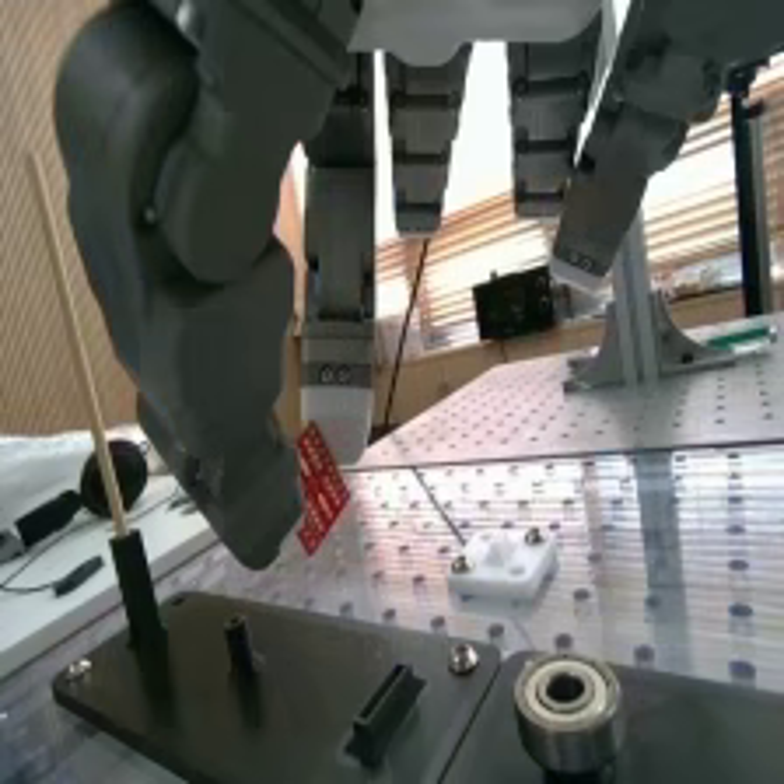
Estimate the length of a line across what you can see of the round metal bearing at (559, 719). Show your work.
Actual span ~ 2.2 cm
Opposite edges: (519, 719), (621, 719)
Span in pixels = 621 - 519 = 102 px
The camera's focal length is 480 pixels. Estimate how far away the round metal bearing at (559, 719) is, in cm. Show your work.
Distance from the camera = focal length * actual span / span in pixels = 480 * 2.2 / 102 = 10.4 cm
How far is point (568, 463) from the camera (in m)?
0.315
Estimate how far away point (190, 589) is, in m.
0.296
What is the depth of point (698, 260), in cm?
212.2
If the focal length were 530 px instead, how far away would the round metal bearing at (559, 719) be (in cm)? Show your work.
Distance from the camera = focal length * actual span / span in pixels = 530 * 2.2 / 102 = 11.4 cm
